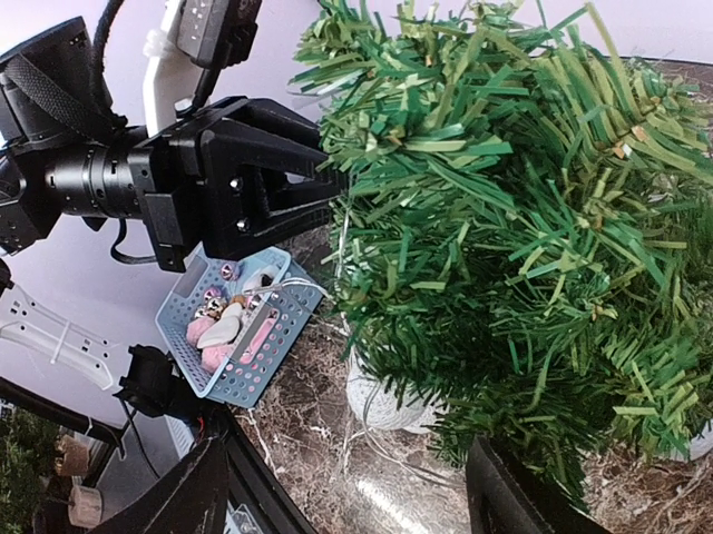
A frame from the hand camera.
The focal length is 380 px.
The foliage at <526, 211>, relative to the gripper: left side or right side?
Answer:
My answer: right.
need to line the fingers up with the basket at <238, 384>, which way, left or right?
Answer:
The answer is left.
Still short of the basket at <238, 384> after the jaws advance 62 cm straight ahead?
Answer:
No
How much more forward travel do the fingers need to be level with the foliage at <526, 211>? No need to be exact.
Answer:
Estimated 0.02 m.
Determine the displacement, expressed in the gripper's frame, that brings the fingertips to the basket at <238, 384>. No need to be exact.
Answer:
The hand-frame displacement from the fingertips to the basket at <238, 384> is 0.13 m to the left, 0.23 m down and 0.28 m forward.
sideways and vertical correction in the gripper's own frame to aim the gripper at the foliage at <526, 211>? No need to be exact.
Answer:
Move the gripper 0.04 m to the right and 0.06 m up.
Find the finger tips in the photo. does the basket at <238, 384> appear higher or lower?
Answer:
The basket at <238, 384> is higher in the photo.
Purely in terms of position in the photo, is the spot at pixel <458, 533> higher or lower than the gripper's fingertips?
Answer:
In the photo, the spot at pixel <458, 533> appears lower than the gripper's fingertips.
